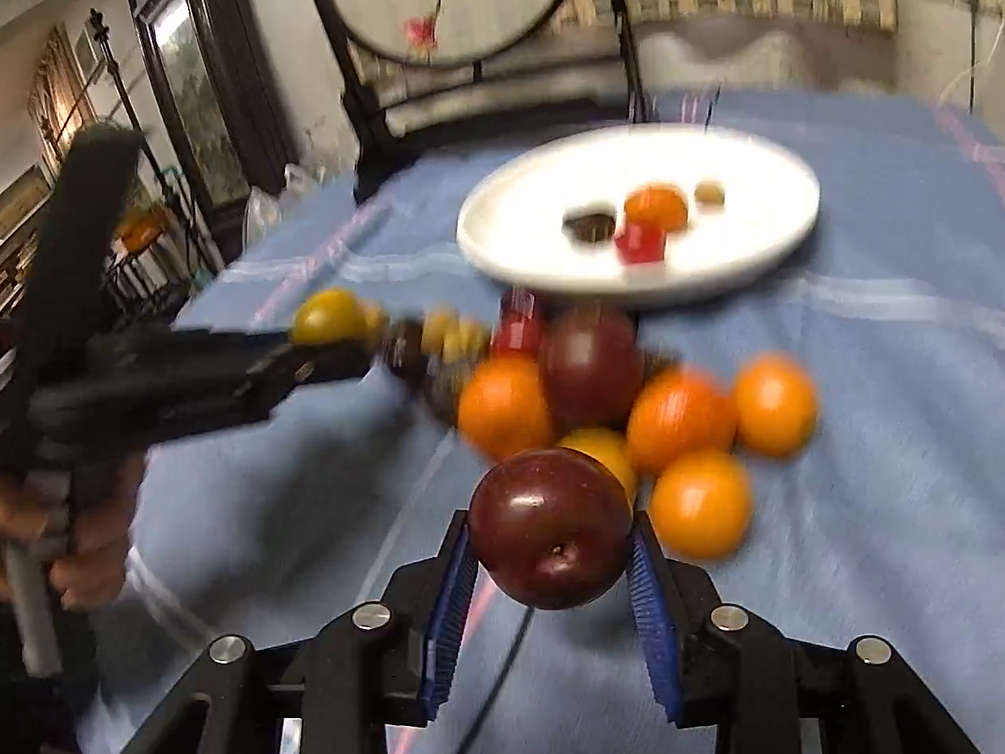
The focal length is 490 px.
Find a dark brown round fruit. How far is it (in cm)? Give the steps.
Position in the image: (551, 518)
Opposite edges: (470, 539), (631, 519)
Size in the image = sqrt((631 - 470)**2 + (539 - 519)**2) = 162 px
Actual size ~ 3.6 cm
Depth = focal length * actual size / size in the image = 490 * 3.6 / 162 = 10.9 cm
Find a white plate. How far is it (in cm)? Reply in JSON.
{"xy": [511, 235], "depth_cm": 35.6}
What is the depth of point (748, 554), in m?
0.164
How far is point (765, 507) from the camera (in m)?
0.175
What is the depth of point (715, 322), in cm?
25.1
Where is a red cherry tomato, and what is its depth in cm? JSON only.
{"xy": [640, 243], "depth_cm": 27.6}
